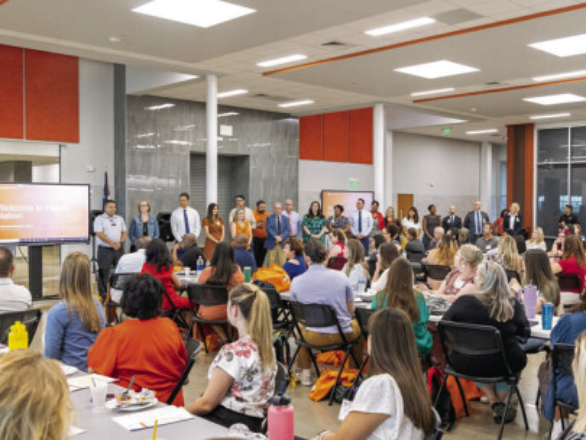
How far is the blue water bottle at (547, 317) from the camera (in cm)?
461.3
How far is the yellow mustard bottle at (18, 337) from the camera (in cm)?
342.8
